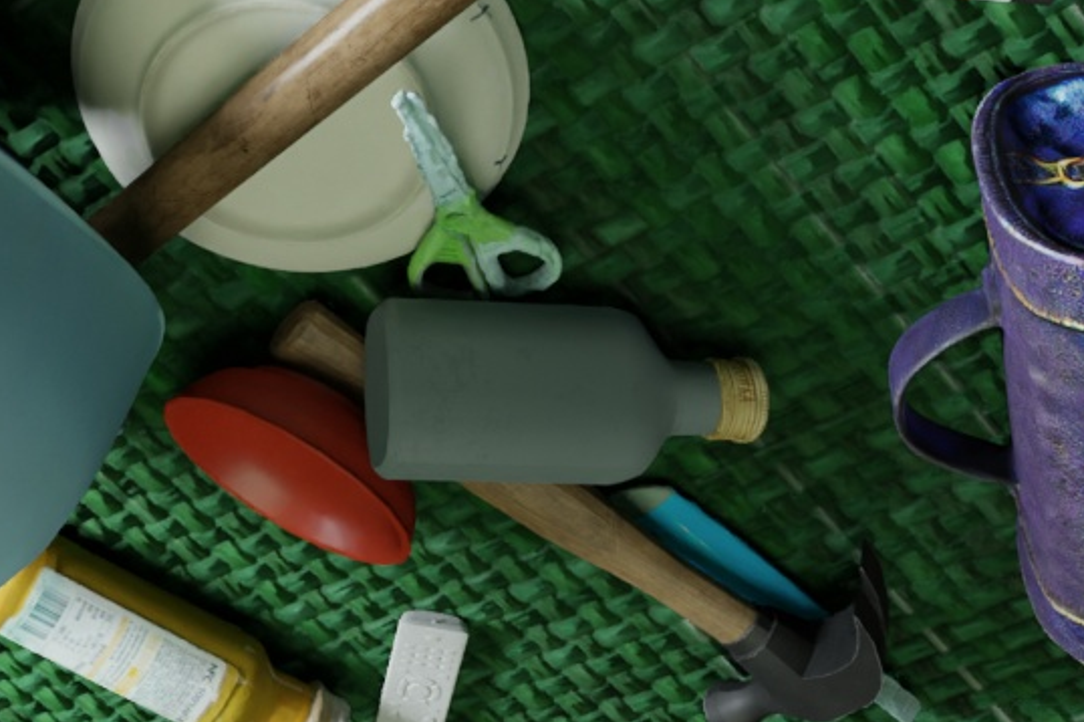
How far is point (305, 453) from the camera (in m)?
0.780
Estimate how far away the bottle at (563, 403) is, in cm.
75.3
